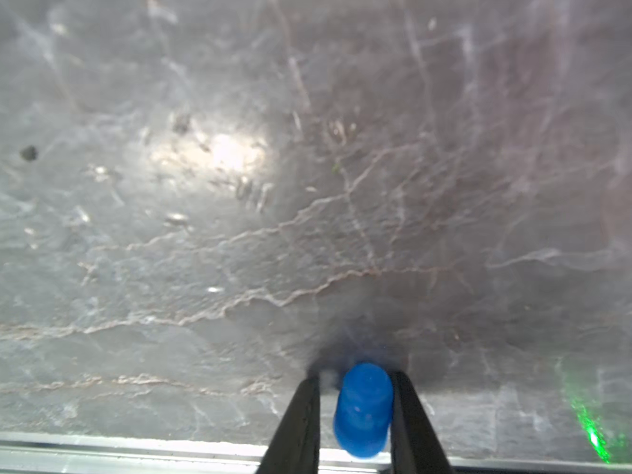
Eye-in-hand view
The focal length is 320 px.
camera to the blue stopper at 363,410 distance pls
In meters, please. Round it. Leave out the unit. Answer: 0.08
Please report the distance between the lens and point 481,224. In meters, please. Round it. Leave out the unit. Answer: 0.06
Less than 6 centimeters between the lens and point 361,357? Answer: No
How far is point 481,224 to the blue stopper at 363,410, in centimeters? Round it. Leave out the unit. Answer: 5
